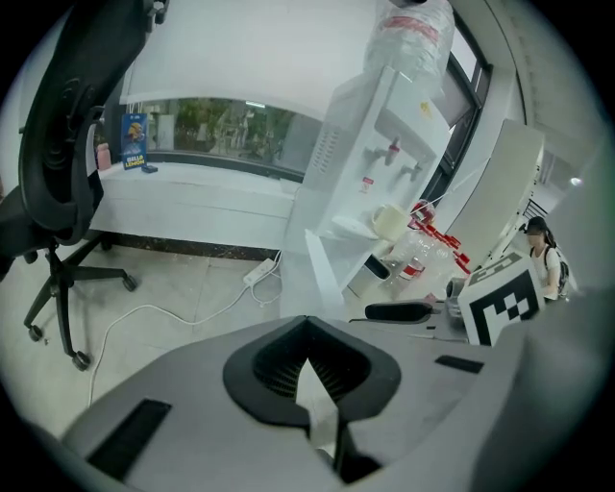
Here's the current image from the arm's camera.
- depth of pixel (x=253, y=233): 668 mm
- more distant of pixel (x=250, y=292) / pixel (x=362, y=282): Pixel (x=362, y=282)
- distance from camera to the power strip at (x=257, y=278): 651 mm
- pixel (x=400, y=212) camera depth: 343 mm
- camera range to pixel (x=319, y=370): 86 mm
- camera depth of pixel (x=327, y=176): 356 mm
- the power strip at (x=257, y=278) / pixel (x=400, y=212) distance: 619 mm
